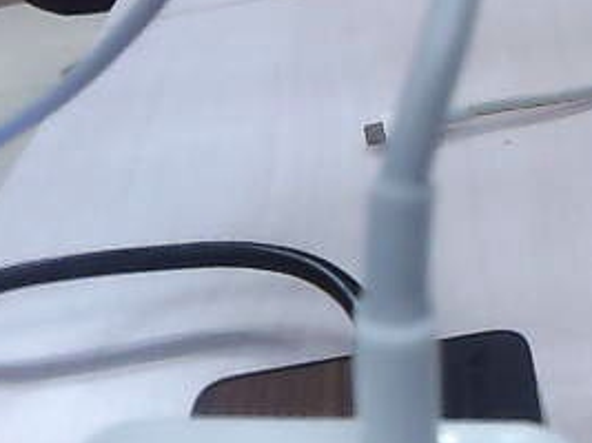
Prompt: I'm wondering how far the surface at (249,176) is from the surface at (49,56). (Unit: inches)
Response: Around 99.5in, point to point.

Prompt: For the surface at (16,379) and the surface at (338,158), which is farther from the camera?
Response: The surface at (338,158) is further.

Prompt: How much distance separates the camera from the surface at (98,244) in inches?
Response: Roughly 13.4in from the viewpoint.

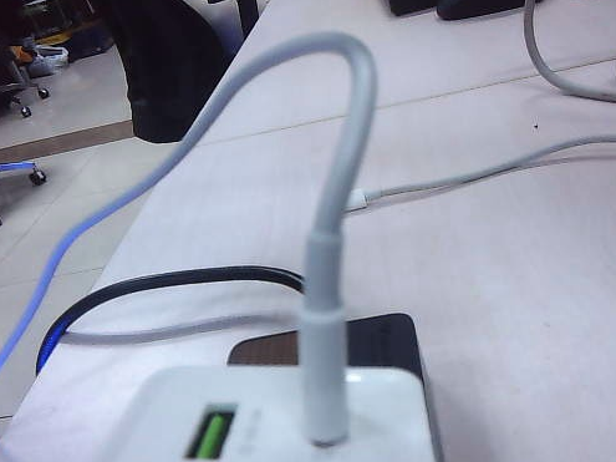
Prompt: I'm wondering how far the surface at (599,396) is from the surface at (179,82). (Unit: inches)
Response: Around 69.9in, point to point.

Prompt: For the surface at (599,396) and the surface at (179,82), which is farther from the camera?
Response: The surface at (179,82) is further.

Prompt: How much distance separates the camera from the surface at (565,293) in inches?
Response: Roughly 9.3in from the viewpoint.

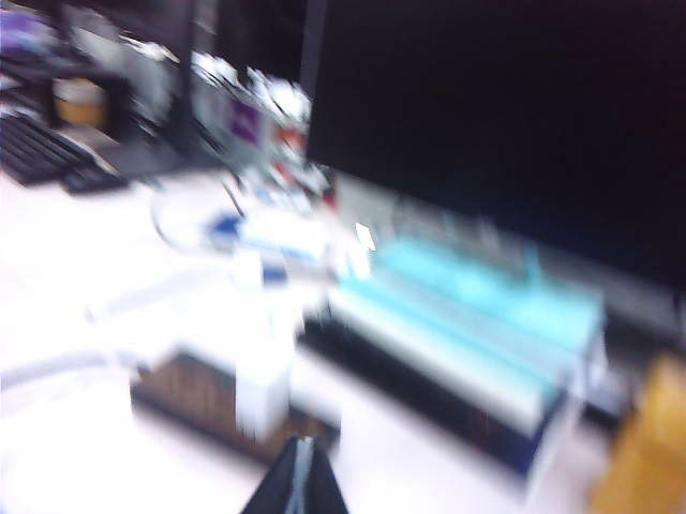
Prompt: I'm wondering how far the surface at (249,384) is from the surface at (157,140). (Unit: inches)
Response: Around 37.8in, point to point.

Prompt: For the surface at (632,169) and the surface at (157,140), which is farther from the camera?
Response: The surface at (157,140) is further.

Prompt: How much distance separates the camera from the surface at (51,105) in inches?
Response: Roughly 44.7in from the viewpoint.

